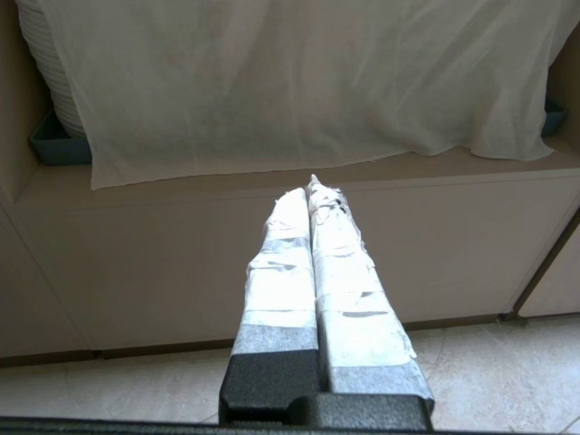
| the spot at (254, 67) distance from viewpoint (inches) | 20.1 |
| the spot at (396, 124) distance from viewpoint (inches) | 22.5 |
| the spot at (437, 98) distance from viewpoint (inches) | 22.3 |
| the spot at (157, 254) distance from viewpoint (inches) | 23.2 |
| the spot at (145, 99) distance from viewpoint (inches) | 20.2 |
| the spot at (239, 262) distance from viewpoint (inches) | 24.4 |
